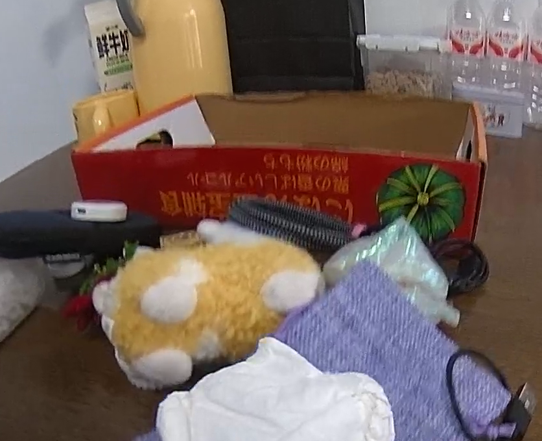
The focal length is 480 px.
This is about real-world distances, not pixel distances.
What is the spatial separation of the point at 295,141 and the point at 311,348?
0.41 meters

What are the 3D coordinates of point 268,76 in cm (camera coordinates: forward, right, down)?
(74.5, -0.5, -23.1)

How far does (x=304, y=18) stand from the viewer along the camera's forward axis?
0.69m

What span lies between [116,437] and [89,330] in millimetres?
94

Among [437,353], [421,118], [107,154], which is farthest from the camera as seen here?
[421,118]

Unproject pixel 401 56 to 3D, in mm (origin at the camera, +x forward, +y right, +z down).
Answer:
(642, 177, -239)

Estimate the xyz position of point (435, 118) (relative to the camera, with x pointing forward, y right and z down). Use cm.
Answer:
(49.5, 17.4, -11.7)

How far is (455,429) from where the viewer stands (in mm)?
167

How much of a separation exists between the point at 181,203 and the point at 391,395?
245mm

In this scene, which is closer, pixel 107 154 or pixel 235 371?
pixel 235 371

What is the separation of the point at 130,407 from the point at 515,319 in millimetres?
219

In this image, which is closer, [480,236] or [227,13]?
[480,236]

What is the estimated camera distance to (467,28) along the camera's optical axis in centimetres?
67.2

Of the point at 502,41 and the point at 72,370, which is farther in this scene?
the point at 502,41

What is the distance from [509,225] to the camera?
14.40 inches

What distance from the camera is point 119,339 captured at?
192 mm

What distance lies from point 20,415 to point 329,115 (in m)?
0.44

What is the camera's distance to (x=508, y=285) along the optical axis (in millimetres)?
285

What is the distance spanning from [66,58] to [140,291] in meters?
0.98

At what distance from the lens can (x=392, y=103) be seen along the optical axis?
50.7 centimetres

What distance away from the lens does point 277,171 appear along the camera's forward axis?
337 millimetres

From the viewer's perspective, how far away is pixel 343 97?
524 mm

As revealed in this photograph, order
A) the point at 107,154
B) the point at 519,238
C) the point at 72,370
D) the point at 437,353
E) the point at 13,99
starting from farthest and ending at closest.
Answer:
the point at 13,99
the point at 107,154
the point at 519,238
the point at 72,370
the point at 437,353
